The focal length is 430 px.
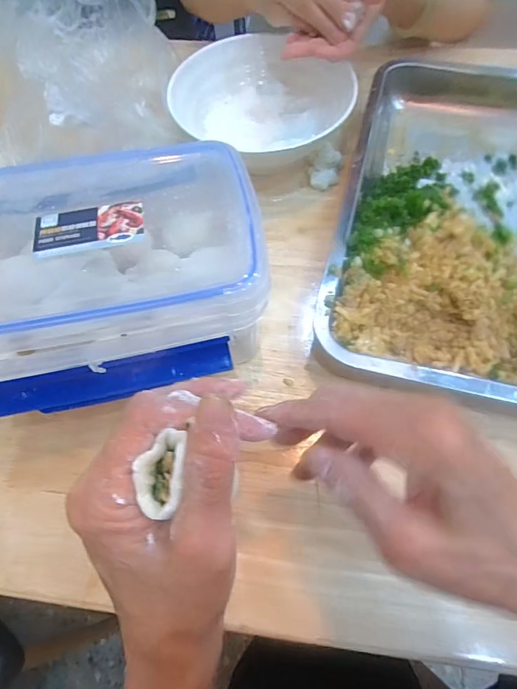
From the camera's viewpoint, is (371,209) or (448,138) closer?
(371,209)

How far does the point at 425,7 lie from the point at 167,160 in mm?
355

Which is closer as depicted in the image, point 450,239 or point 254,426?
point 254,426

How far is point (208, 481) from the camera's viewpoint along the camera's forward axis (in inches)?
6.60

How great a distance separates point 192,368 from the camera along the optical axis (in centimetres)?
30.5

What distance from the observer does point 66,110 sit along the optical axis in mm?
350

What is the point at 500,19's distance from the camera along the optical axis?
1.43 metres

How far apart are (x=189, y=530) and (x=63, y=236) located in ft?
0.79

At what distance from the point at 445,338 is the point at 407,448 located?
0.639 feet

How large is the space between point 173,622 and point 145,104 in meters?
0.41

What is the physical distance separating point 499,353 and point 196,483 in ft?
0.87

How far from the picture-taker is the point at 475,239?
0.37 meters

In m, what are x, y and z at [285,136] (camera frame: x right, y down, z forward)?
(0.029, -0.226, 0.463)

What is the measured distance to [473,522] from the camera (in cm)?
16.8

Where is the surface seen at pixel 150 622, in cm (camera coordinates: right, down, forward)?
(-4.3, 11.2, 17.1)

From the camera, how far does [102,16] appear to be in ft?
1.16

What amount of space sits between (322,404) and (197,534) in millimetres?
81

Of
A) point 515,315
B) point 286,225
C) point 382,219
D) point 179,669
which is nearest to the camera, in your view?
point 179,669

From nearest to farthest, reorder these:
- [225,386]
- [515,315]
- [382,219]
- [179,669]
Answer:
[179,669]
[225,386]
[515,315]
[382,219]

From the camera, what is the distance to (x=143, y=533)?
0.18 m

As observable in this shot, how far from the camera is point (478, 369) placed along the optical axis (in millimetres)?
321

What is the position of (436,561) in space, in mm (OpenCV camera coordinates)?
(71, 87, 170)
